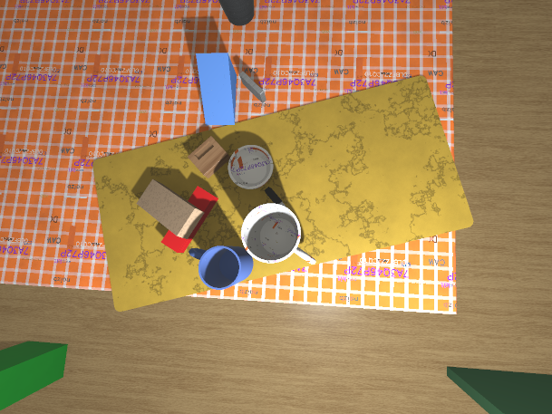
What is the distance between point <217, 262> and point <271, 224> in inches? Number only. 4.8
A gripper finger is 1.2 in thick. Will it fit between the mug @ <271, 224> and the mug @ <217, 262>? no
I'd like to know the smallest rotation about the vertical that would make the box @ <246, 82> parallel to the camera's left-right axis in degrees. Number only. 47
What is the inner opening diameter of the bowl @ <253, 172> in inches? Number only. 3.0
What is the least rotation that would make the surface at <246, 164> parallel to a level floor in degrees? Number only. 0
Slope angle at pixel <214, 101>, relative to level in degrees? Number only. 31
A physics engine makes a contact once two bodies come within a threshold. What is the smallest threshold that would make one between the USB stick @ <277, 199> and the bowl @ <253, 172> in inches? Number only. 0.4
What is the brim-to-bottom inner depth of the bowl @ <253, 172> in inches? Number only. 0.7
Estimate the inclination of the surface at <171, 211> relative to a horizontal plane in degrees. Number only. 20
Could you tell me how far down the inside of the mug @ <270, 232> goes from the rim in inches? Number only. 4.2
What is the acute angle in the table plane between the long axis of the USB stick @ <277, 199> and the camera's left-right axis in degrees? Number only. 50
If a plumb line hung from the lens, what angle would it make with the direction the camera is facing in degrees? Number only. 11
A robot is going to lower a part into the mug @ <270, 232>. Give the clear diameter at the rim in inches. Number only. 3.2
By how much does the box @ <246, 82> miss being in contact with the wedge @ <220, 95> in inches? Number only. 0.5
